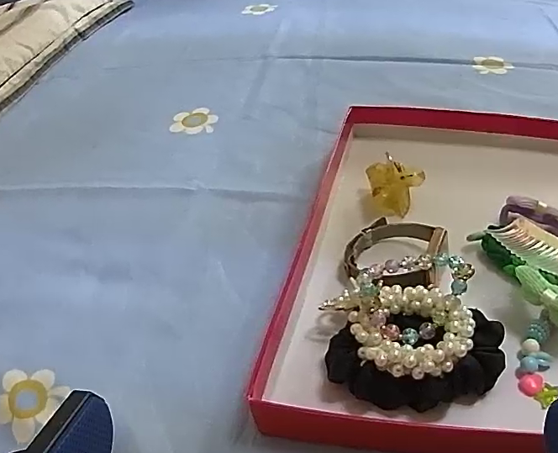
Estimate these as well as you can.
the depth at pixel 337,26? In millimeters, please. It's 625 millimeters away.
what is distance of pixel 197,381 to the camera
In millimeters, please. Maybe 256 millimeters.
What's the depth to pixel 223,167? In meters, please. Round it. About 0.41 meters from the camera.
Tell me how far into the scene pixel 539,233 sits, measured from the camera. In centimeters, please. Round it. Depth: 28 centimeters.
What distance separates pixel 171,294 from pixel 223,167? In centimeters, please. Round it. About 14 centimeters apart.
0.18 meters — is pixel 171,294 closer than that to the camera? no
